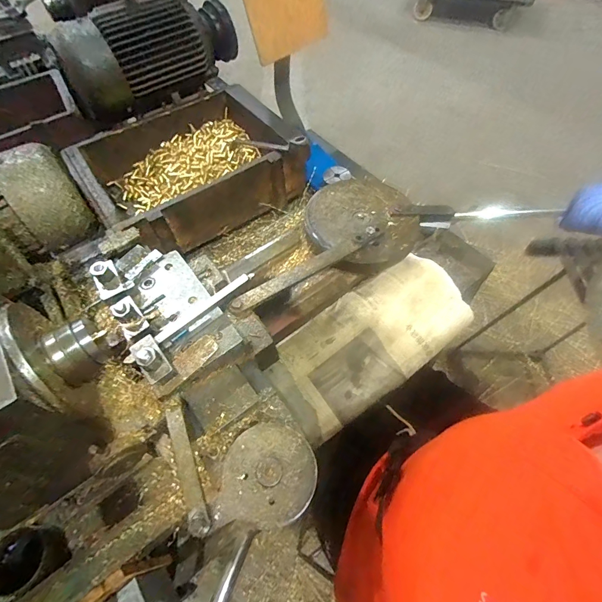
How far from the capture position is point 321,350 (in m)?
0.593

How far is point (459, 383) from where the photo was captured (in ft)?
4.373

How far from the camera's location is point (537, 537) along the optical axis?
18.8 centimetres

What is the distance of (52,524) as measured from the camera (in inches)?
21.20

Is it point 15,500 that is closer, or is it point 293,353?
point 15,500

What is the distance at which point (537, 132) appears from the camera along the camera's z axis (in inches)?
82.71

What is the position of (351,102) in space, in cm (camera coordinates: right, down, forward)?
(32.7, -129.3, 229.8)

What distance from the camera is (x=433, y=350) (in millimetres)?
627

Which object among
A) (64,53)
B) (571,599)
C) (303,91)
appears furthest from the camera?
(303,91)

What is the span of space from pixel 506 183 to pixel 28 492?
7.468 feet

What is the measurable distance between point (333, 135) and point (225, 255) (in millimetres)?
1706

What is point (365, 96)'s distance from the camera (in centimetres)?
231.7

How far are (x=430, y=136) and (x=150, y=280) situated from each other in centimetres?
204.9

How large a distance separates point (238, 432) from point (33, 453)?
205mm

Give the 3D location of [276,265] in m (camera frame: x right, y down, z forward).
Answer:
(-0.041, -0.061, 0.614)

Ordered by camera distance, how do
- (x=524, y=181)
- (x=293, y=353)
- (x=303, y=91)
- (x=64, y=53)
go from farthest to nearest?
1. (x=303, y=91)
2. (x=524, y=181)
3. (x=64, y=53)
4. (x=293, y=353)

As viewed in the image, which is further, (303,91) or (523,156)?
(303,91)

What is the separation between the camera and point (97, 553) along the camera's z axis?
0.508 meters

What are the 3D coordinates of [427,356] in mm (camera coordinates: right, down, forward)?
(219, 97, 623)

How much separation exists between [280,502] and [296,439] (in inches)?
2.41

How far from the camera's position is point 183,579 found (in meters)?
0.860

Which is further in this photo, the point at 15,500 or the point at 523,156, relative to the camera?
the point at 523,156

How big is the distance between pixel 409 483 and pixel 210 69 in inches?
36.62
